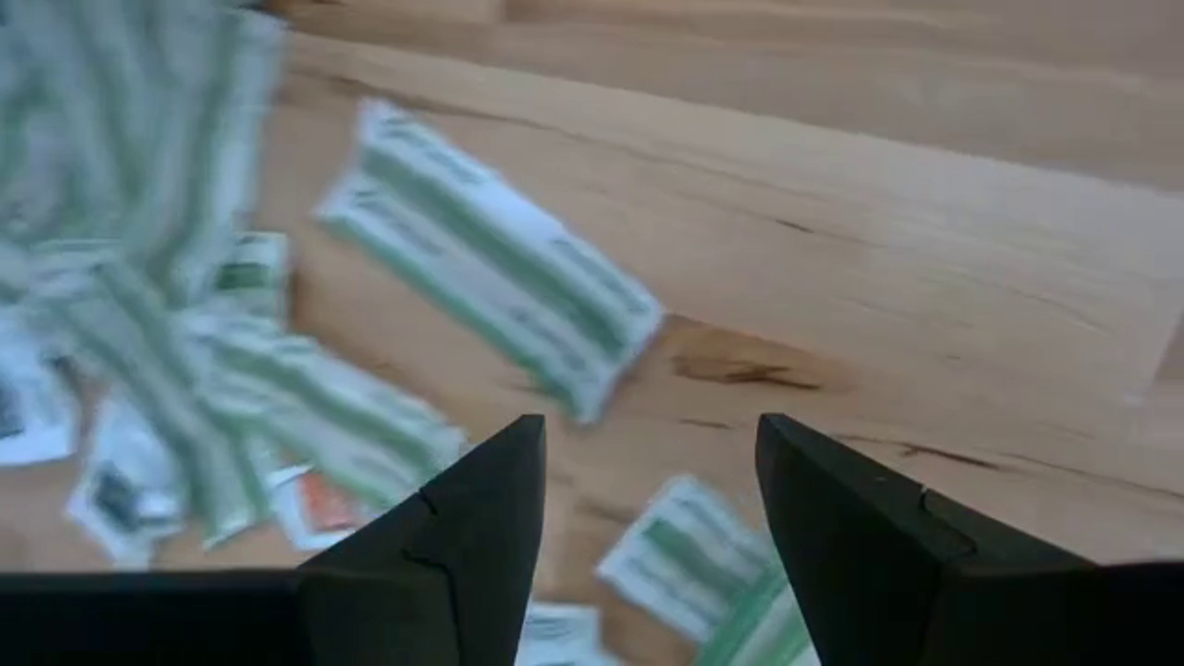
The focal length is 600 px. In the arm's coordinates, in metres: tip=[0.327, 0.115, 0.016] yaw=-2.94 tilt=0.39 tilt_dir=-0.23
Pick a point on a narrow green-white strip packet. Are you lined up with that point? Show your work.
Narrow green-white strip packet: at (483, 250)
Going straight down, the gripper lands at: (693, 393)
Offset right in the picture ~ -0.051 m
Offset up in the picture ~ 0.031 m
Picture right, in the arm's axes = (cos(yaw), sin(yaw)) = (cos(-2.94), sin(-2.94)) = (-0.980, -0.200)
Picture up, in the arm's axes = (-sin(yaw), cos(yaw)) = (0.200, -0.980)
Move = offset right * picture right + offset up * picture up = -0.051 * (-0.980, -0.200) + 0.031 * (0.200, -0.980) = (0.056, -0.020) m
Target = tip + move = (0.327, 0.115) + (0.056, -0.020) = (0.383, 0.095) m
Distance to move = sqrt(0.056**2 + (-0.020)**2) = 0.059 m
Lined up (within 0.02 m)? 0.059 >= 0.02, so no
